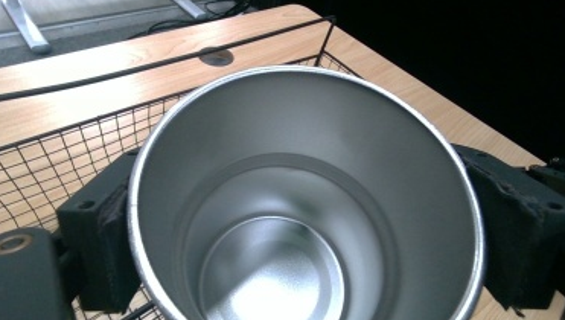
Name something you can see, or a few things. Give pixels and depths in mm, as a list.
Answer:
- steel cup [305, 212]: 113 mm

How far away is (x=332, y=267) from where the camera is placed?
0.354ft

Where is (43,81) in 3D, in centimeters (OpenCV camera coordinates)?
(-26.8, -8.8, 36.6)

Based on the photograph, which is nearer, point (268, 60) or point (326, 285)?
point (326, 285)

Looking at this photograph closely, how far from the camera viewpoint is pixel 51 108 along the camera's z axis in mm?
340

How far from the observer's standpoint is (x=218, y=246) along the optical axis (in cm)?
10.6

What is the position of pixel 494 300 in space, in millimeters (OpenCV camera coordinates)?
(188, 125, 290)

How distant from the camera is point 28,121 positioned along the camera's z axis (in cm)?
32.5

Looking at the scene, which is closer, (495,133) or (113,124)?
(113,124)

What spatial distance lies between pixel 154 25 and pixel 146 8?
0.172 m

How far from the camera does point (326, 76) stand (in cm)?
9.1

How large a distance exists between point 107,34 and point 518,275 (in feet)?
6.028

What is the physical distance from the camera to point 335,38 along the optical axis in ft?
1.869

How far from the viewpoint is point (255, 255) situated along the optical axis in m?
0.108

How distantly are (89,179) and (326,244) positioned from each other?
262 millimetres

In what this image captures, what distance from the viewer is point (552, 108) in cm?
76.7

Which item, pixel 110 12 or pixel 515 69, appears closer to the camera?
pixel 515 69

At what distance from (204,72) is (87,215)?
1.314 ft
